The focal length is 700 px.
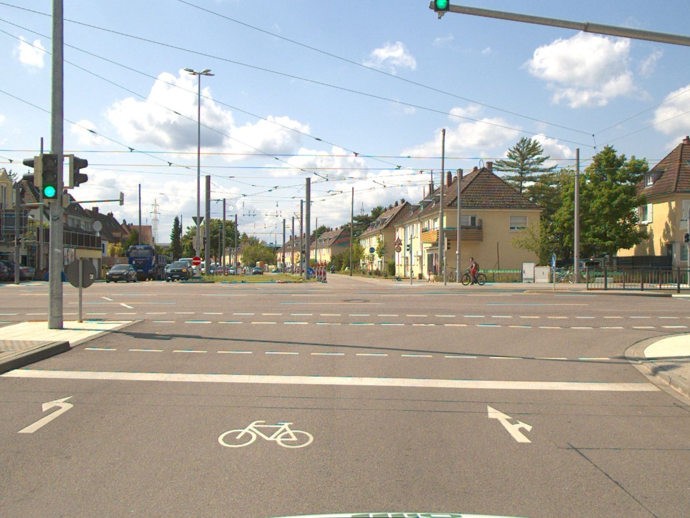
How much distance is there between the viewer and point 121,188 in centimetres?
4893

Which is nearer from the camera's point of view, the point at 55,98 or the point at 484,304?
the point at 55,98

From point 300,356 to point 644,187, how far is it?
49.3 meters

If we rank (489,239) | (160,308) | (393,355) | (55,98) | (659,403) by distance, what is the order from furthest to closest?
(489,239) → (160,308) → (55,98) → (393,355) → (659,403)

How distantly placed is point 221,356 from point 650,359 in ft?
21.5

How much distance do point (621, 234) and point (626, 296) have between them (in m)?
26.7

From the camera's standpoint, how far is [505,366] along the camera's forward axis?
10001 mm

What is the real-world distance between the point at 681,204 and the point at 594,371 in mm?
43802

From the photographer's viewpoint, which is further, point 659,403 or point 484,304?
point 484,304

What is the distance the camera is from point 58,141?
1342 centimetres

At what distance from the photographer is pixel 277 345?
38.6ft

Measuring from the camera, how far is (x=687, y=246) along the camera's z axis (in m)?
44.4

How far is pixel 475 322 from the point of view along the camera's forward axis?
51.1ft

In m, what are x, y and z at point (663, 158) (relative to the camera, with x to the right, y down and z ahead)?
(25.01, -7.52, 53.70)

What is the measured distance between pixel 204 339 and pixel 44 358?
298cm

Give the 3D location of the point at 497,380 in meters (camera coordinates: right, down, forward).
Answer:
(1.96, 1.48, 8.88)

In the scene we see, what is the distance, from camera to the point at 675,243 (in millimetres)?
48128

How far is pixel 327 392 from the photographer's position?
7912 mm

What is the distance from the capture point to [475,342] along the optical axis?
1233 centimetres

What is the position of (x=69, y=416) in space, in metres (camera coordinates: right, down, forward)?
(-2.59, 1.41, 6.65)

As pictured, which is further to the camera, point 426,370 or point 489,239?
point 489,239

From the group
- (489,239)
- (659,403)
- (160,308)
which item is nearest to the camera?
(659,403)

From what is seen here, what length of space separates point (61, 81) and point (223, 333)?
552cm
